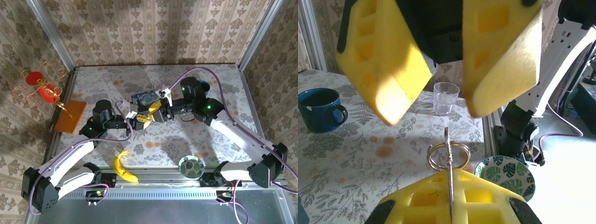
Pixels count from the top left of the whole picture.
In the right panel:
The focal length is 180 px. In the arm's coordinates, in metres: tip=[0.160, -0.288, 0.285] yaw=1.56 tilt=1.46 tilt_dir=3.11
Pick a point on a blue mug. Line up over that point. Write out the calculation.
Blue mug: pixel (319, 109)
Where the gripper would land: (452, 178)
Offset right in the image ≈ -0.281 m
Offset up in the image ≈ 0.294 m
Image right, in the arm's axes = (cos(yaw), sin(yaw)) = (cos(1.56), sin(1.56)) = (0.011, 1.000)
Image up, in the arm's axes = (-sin(yaw), cos(yaw)) = (-1.000, 0.011)
Move = offset right * image right + offset up * image up = -0.281 * (0.011, 1.000) + 0.294 * (-1.000, 0.011) = (-0.297, -0.278) m
Goal = tip + move = (0.160, -0.288) + (-0.297, -0.278) = (-0.137, -0.566) m
Length of the move = sqrt((-0.297)^2 + (-0.278)^2) = 0.407 m
Already lined up (within 0.02 m)? 0.407 >= 0.02, so no
